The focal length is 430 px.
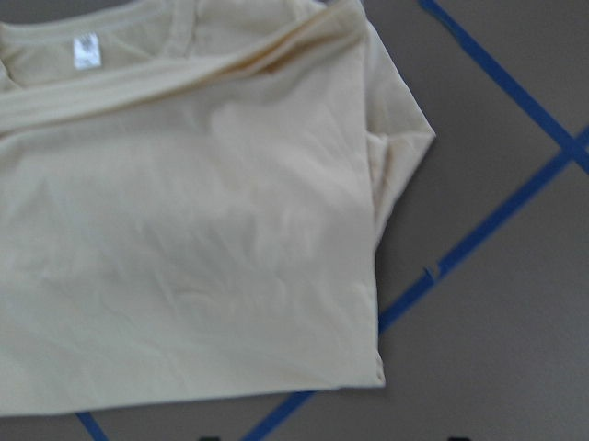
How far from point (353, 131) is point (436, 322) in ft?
0.473

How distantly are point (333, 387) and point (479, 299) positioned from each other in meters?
0.117

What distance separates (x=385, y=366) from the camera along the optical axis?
0.966 feet

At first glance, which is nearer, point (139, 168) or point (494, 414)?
point (494, 414)

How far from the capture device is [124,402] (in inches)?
12.46

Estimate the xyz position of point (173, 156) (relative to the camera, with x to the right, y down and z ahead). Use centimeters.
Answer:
(-9.2, -4.7, 32.2)

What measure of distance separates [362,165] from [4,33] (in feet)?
1.004

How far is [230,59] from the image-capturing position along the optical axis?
315mm

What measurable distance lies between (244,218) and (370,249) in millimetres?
91

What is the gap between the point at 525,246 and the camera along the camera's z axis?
0.940 feet

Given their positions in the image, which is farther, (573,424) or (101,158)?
(101,158)

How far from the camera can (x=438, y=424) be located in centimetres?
28.8

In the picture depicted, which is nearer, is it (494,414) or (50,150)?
(494,414)

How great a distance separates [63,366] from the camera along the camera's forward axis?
0.321 m

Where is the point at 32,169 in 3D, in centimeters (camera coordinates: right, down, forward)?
(-20.9, -4.0, 33.8)

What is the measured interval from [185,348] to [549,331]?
0.251 metres

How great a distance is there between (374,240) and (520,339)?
11.7 cm

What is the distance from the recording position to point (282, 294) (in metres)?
0.296

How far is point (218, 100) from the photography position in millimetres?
318

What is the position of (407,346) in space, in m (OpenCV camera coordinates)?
(0.077, 0.088, 0.294)

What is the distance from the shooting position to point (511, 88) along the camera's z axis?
29.3 centimetres
